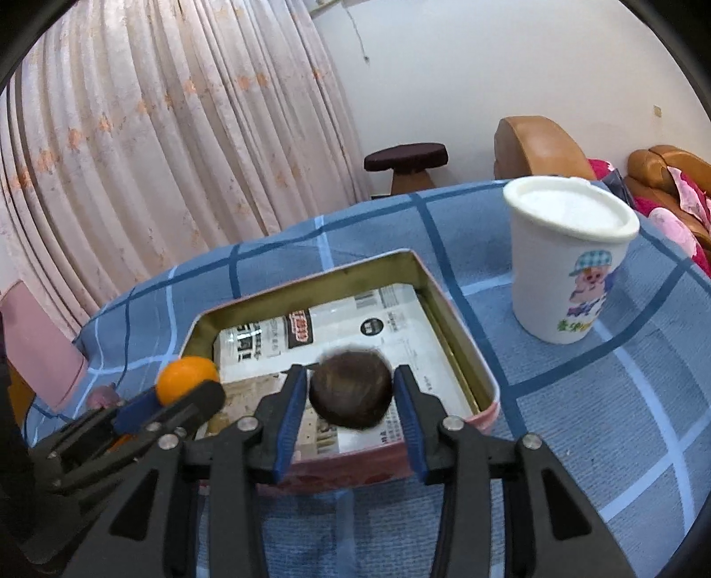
Input: Looking at this photo, what's the depth of the dark fruit at <350, 389> (cm)? Roughly is fine. Answer in JSON.
Output: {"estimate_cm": 11}
Input: how far is the dark fruit at <350, 389> from the surface at <397, 352> in real life
Use cm. Roughly is fine. Answer in JSON.
Output: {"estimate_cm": 9}
Input: Is the surface at <369, 439> located more distant from the camera compared to the surface at <338, 507>? Answer in JSON.
Output: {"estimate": true}
Input: please estimate depth for the surface at <397, 352>
Use cm. Roughly is fine. Answer in JSON.
Output: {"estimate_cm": 19}
Input: Tell me the distance from the camera to the surface at <569, 395>. Use cm. Roughly is fine. Answer in JSON.
Output: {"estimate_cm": 12}
Input: Let me check the distance from the surface at <322, 198> to the surface at <338, 507>. Use cm. Roughly is fine. Answer in JSON.
Output: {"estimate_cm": 200}
Input: How far does the surface at <251, 98> lie from the point of view of this shot (cm)? Roughly is fine. Answer in JSON.
Output: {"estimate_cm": 117}
